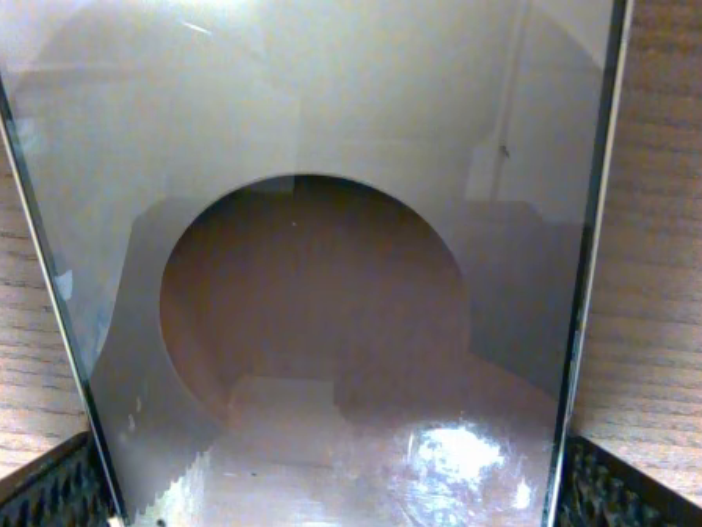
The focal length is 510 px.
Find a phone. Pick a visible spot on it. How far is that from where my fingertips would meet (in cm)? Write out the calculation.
Where the fingertips would meet: pixel (340, 463), depth ≈ 9.5 cm
Phone: pixel (312, 167), depth ≈ 6.6 cm
Ahead = object depth − fingertip depth = 6.6 − 9.5 = -2.9 cm
Right of the fingertips ≈ -0.3 cm
Down from the fingertips ≈ -4.9 cm
Straight-line distance = √(ahead² + right² + down²) = √((-2.9)² + (-0.3)² + (-4.9)²) = 5.7 cm
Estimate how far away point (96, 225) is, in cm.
7.0
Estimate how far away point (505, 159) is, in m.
0.065
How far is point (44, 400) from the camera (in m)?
0.092
